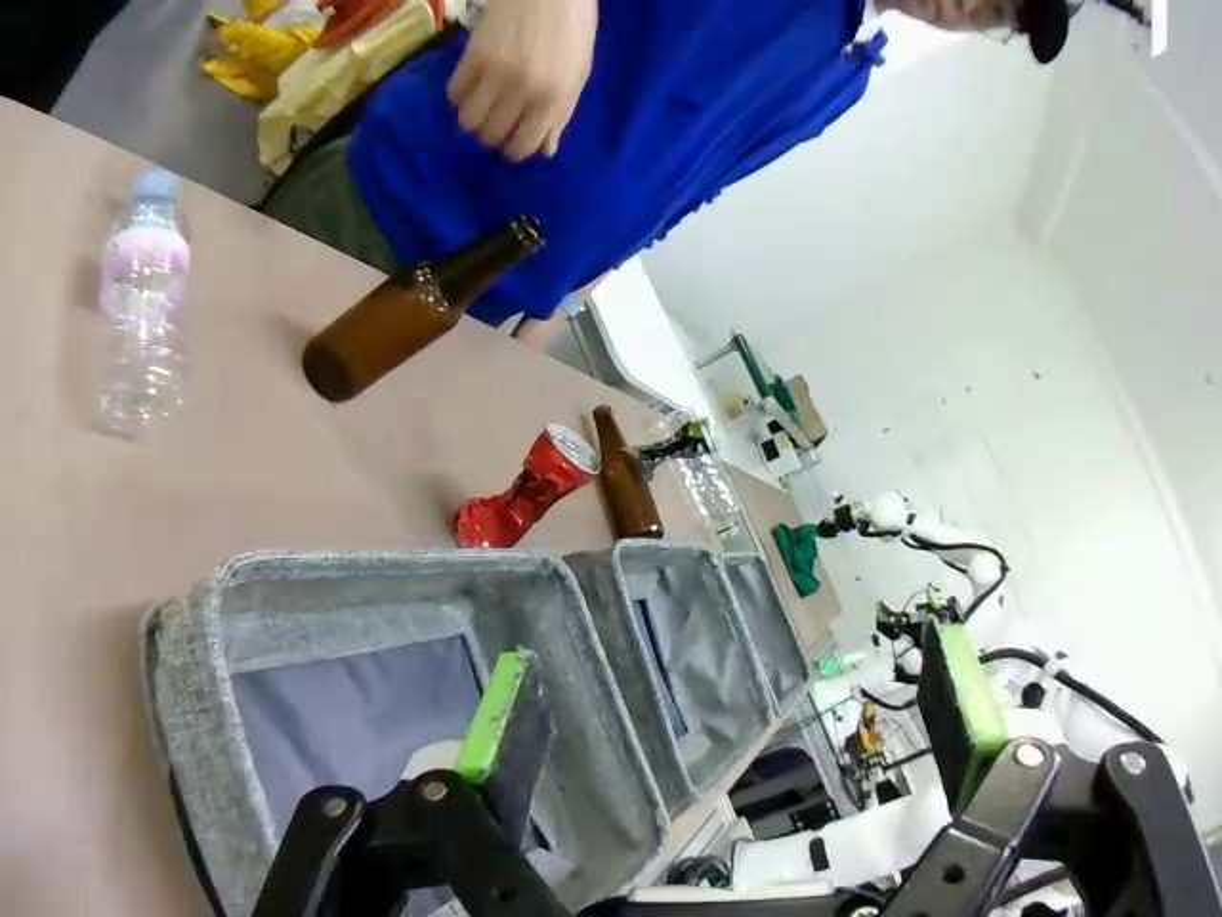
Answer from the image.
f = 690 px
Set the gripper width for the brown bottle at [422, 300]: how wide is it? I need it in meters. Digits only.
0.048
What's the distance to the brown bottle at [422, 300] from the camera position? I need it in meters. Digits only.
0.422
